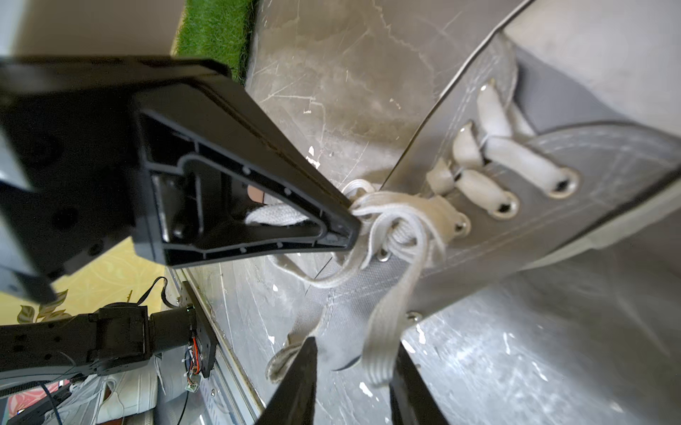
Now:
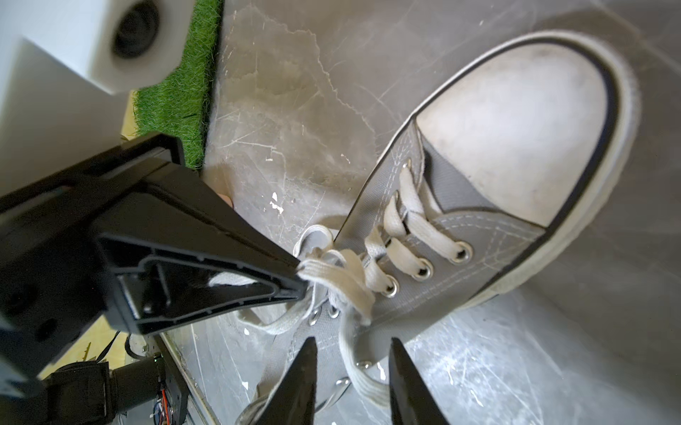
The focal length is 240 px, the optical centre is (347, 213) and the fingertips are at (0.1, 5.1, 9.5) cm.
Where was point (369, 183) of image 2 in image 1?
[427, 121]
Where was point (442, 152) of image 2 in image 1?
[547, 57]
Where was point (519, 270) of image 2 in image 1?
[638, 212]
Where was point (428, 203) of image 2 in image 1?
[517, 126]
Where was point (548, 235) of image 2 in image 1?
out of view
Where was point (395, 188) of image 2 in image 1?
[467, 118]
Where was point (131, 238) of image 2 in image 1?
[175, 123]
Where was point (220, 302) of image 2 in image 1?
[257, 240]
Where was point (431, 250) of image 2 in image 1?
[523, 179]
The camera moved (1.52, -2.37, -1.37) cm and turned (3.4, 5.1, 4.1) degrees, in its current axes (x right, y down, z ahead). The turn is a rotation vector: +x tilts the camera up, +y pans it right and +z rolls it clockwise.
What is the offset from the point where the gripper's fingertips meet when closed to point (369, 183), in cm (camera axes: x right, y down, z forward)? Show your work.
In image 1: (427, 121)
Lens distortion: small
With the camera's turn undone = (427, 121) rotated by (-3.4, -5.1, -4.1) degrees = (397, 134)
Parallax in y = 134 - 183 = -49 px
Pixels from centre = 134 - 213 = -79 px
Depth = (focal length · move down - pixels from centre · move ahead) / parallax = (240 · (-2.37) - (-79) · (-1.37)) / (-49) = (-568.8 - 108.23) / (-49) = -677.03 / (-49) = 13.8 cm
Right of the camera = (x - centre x) · depth / focal length = (369 - 347) · 13.8 / 240 = 1.3 cm
Down from the camera = (y - centre y) · depth / focal length = (183 - 213) · 13.8 / 240 = -1.7 cm
Offset = (right, down, depth) - fingertips = (1.3, -1.7, 13.8) - (0.1, 5.1, 9.5) = (1.2, -6.8, 4.3) cm
Would the fingertips close on that exact spot? no
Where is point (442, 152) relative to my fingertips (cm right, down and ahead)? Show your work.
In image 1: (547, 57)
Lens distortion: small
With the camera's turn undone = (547, 57) rotated by (-3.4, -5.1, -4.1) degrees = (497, 74)
Parallax in y = 74 - 152 = -78 px
Pixels from centre = 74 - 213 = -139 px
Depth = (focal length · move down - pixels from centre · move ahead) / parallax = (240 · (-2.37) - (-139) · (-1.37)) / (-78) = (-568.8 - 190.43) / (-78) = -759.23 / (-78) = 9.7 cm
Right of the camera ≈ 3.8 cm
Down from the camera ≈ -2.3 cm
Offset = (right, down, depth) - fingertips = (3.8, -2.3, 9.7) - (0.1, 5.1, 9.5) = (3.7, -7.4, 0.2) cm
Would the fingertips close on that exact spot? no
